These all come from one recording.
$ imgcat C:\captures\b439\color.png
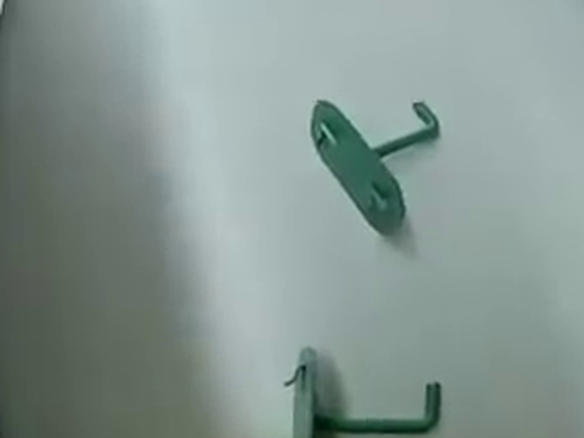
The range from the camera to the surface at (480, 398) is 0.120 m.
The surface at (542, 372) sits 0.121 m from the camera.
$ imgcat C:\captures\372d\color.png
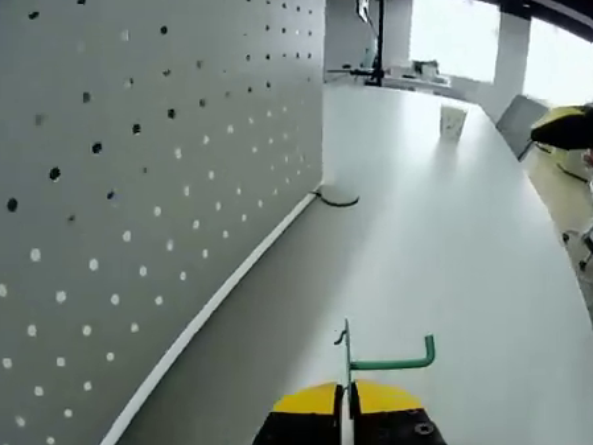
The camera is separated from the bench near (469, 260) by 0.245 m.
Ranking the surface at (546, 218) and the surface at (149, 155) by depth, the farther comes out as the surface at (546, 218).
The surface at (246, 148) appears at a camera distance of 0.222 m.
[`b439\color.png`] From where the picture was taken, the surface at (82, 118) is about 0.167 m away.
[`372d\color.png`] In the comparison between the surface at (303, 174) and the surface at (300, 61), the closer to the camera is the surface at (300, 61).
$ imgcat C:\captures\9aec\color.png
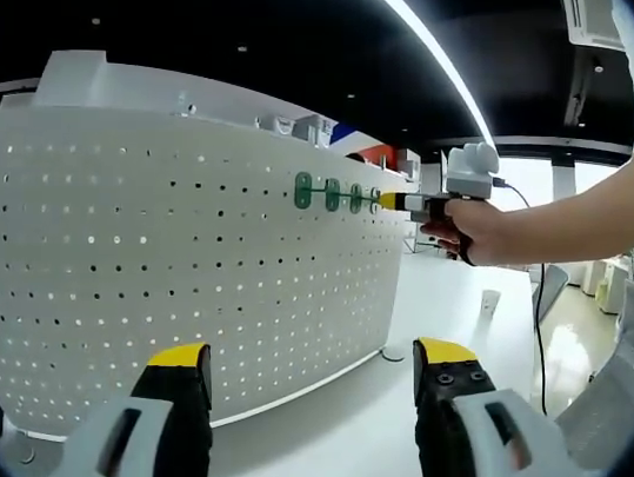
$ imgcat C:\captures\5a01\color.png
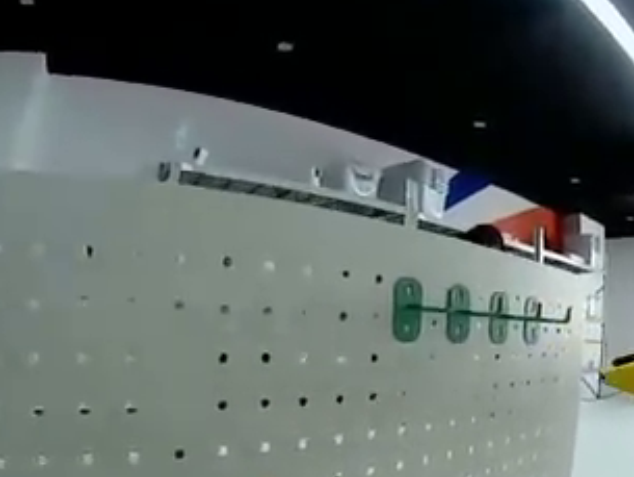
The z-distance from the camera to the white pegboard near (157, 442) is 0.205 m.
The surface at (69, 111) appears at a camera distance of 2.415 m.
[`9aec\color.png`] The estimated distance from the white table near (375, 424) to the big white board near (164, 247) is 0.357 m.
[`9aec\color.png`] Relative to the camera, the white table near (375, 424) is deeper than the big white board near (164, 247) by 0.085 m.
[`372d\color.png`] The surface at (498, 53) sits 3.475 m from the camera.
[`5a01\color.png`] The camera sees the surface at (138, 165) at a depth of 2.586 m.
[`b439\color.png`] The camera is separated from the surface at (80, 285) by 0.142 m.
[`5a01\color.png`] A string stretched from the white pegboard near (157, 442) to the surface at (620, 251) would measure 5.716 m.
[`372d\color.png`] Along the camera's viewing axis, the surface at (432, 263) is 0.247 m out.
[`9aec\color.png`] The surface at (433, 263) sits 1.638 m from the camera.
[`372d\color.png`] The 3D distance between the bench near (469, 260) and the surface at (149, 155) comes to 0.291 m.
